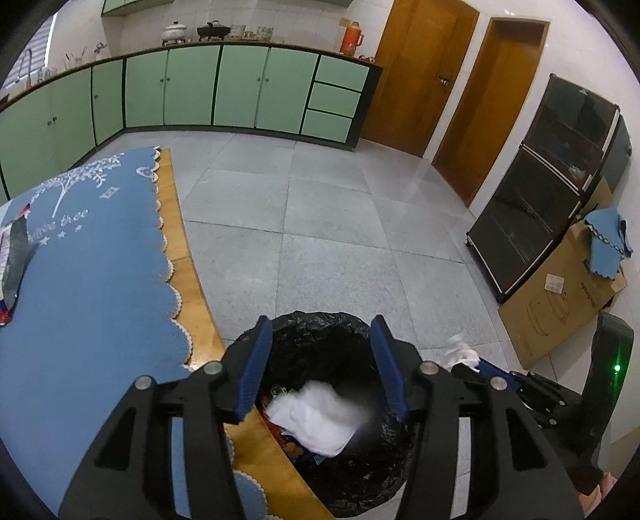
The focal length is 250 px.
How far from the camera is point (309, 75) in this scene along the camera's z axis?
1408 mm

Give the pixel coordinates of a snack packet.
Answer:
[11, 255]

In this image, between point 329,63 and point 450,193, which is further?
point 450,193

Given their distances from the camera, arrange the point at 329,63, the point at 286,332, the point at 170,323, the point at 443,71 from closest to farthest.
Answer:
the point at 170,323 < the point at 286,332 < the point at 329,63 < the point at 443,71

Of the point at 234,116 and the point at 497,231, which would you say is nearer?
the point at 497,231

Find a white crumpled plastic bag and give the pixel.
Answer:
(315, 416)

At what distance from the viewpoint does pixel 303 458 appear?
0.392m

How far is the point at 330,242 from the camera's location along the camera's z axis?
1043mm

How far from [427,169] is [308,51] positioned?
1615 mm

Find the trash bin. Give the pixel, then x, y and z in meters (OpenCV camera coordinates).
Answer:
(320, 324), at (-0.003, 0.103, 0.404)

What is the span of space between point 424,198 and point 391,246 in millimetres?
763

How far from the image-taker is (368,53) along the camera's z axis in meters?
1.646

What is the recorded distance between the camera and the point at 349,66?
135.9cm

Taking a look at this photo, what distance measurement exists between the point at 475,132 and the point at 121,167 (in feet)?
8.646

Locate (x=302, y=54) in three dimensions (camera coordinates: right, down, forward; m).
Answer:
(-0.136, -1.482, 1.278)

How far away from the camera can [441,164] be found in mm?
2319

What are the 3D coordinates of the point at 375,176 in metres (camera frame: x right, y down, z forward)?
(0.381, -0.617, 1.663)

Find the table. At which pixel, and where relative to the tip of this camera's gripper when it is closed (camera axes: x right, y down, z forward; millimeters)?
(188,272), offset (-112, -26, 56)

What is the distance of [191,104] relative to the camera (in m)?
1.463

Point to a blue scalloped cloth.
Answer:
(80, 279)

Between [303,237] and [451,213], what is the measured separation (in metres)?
1.212

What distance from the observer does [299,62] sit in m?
1.328
